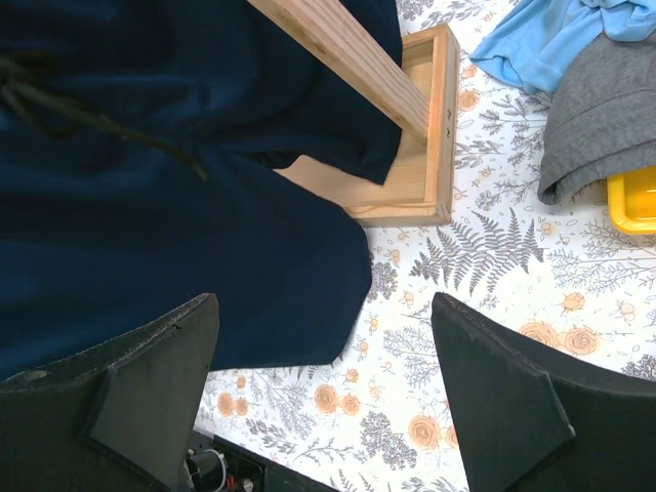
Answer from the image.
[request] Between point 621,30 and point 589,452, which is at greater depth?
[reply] Point 621,30.
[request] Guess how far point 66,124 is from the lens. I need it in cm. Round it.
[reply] 25 centimeters.
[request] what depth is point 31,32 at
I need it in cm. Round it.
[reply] 24 centimeters.
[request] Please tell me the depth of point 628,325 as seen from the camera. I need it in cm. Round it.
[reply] 38 centimeters.
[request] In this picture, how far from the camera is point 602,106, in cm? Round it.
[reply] 34 centimeters.
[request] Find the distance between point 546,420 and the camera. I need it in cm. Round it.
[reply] 7 centimeters.
